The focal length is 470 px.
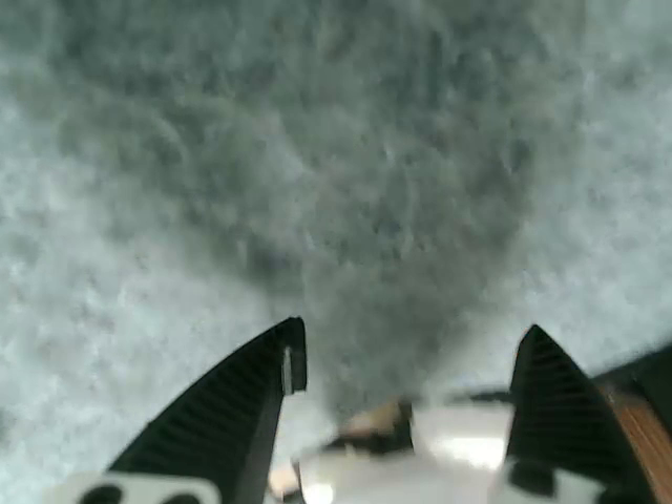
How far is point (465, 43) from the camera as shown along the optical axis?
0.273 feet

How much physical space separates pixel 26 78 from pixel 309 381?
4.59 inches

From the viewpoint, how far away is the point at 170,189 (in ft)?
0.315

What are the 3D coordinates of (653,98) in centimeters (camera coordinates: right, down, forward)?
(6.5, -3.2, 9.7)

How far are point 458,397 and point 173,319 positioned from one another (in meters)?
0.113

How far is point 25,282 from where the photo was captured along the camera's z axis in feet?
0.356

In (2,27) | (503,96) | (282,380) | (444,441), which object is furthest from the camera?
(444,441)

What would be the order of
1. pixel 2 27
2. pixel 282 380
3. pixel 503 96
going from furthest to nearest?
pixel 282 380, pixel 503 96, pixel 2 27

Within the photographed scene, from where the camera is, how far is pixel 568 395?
9.7 cm

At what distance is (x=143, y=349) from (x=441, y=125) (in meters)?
0.099

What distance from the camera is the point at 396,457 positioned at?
189 mm

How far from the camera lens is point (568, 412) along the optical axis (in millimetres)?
92

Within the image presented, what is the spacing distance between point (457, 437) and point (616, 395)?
82 millimetres

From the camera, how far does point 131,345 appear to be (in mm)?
131

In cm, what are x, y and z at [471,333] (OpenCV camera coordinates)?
(4.4, 2.6, 15.2)

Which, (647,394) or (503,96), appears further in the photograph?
(647,394)

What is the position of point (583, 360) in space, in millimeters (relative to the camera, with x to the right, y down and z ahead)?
(93, 40, 179)

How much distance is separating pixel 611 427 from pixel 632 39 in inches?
2.82

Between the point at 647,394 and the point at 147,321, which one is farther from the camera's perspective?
the point at 647,394

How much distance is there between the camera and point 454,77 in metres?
0.087

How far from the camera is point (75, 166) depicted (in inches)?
3.51

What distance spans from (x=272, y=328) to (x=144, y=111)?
64mm

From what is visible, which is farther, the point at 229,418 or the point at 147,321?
the point at 147,321
